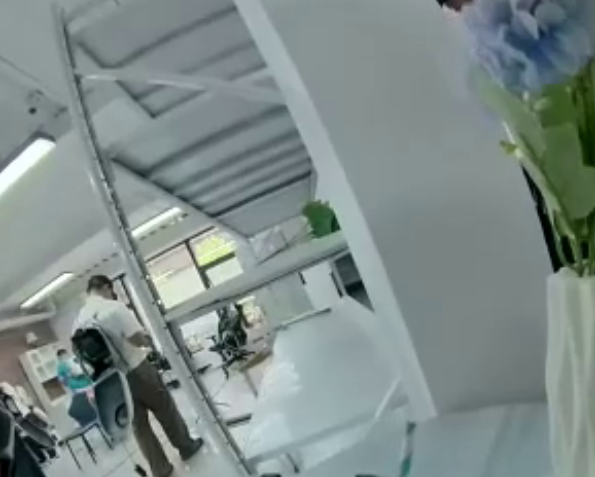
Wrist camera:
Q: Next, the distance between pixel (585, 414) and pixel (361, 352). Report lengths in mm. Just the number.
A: 1036
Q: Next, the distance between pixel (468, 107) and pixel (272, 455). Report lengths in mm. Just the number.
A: 818
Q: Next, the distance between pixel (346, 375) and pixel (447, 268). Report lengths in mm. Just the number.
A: 681
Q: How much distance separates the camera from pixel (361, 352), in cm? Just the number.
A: 107.9
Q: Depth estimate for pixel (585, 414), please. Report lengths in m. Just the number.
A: 0.104
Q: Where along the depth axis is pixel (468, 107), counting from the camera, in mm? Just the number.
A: 399
